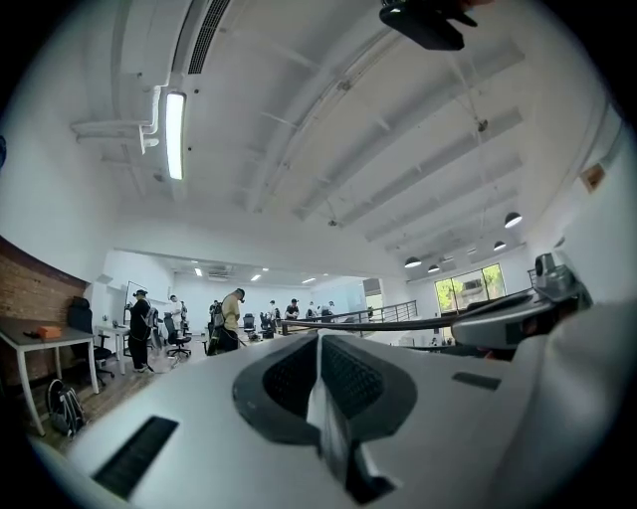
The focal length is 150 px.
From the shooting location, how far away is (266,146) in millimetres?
2186

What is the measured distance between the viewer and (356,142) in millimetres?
2357

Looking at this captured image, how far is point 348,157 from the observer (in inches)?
104.51

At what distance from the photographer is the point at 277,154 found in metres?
2.291

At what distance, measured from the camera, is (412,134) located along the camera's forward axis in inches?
86.40

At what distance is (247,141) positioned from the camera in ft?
6.675

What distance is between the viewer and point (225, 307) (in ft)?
7.122
